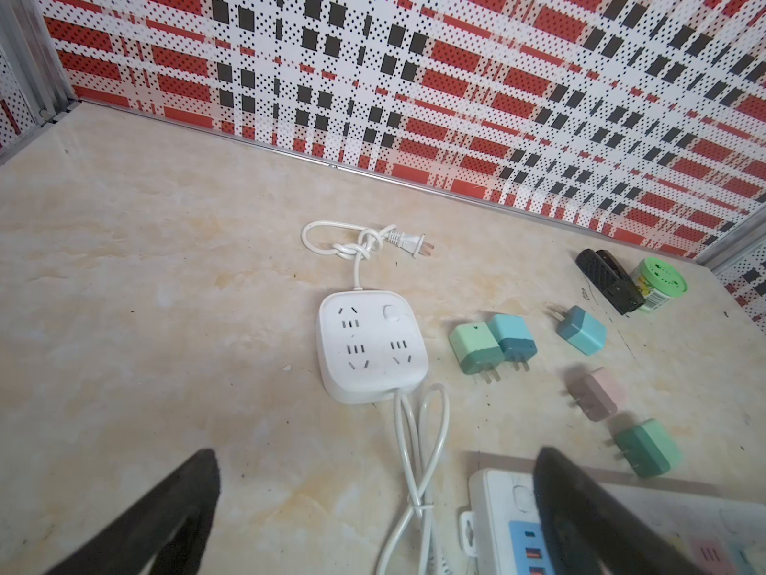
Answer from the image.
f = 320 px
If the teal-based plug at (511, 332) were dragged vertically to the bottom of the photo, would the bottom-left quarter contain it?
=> No.
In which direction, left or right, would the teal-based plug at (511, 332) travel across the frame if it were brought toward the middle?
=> Left.
